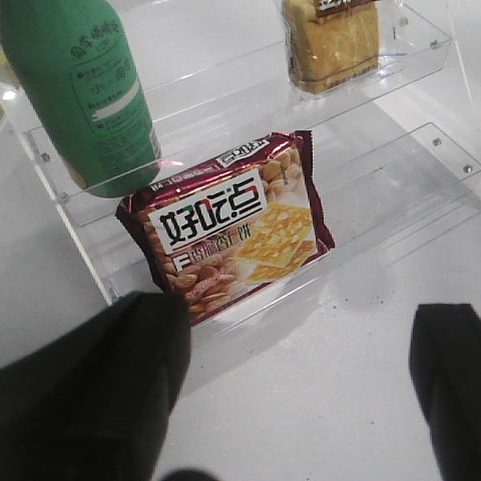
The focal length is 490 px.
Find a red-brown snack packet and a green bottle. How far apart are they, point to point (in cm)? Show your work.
Red-brown snack packet: pixel (228, 225), depth ~ 35.1 cm
Green bottle: pixel (65, 47), depth ~ 26.4 cm
Difference in the image plane ~ 12.1 cm
Depth difference = 35.1 - 26.4 = 8.7 cm
Total distance = sqrt(difference in the image plane**2 + depth difference**2) = sqrt(12.1**2 + 8.7**2) = 14.9 cm
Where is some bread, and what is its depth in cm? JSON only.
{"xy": [333, 47], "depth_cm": 39.0}
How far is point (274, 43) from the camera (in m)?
0.65
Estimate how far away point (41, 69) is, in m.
0.27
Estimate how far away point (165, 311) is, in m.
0.10
